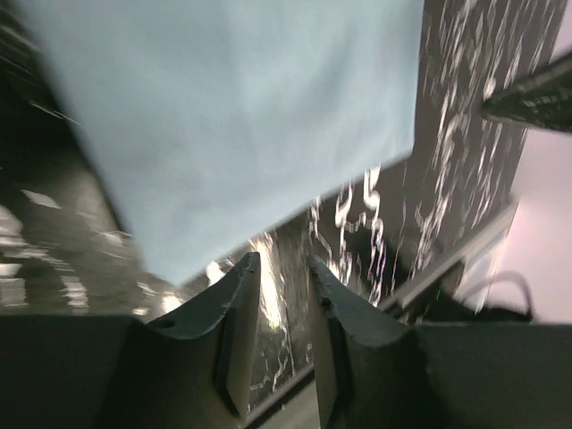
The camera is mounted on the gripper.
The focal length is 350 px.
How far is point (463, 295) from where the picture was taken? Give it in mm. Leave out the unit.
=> 682
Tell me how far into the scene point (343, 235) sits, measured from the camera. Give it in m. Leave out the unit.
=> 0.34
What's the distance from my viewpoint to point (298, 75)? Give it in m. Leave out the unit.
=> 0.22
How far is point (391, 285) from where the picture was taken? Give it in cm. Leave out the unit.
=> 46
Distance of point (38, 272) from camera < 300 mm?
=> Yes.
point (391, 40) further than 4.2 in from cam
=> Yes.
